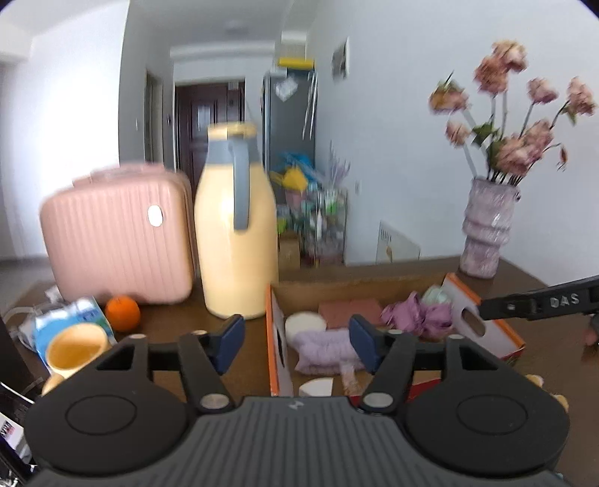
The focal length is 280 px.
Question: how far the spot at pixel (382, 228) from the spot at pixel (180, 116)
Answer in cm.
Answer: 401.2

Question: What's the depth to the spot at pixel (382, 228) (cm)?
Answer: 160.3

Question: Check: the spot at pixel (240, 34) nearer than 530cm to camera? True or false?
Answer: true

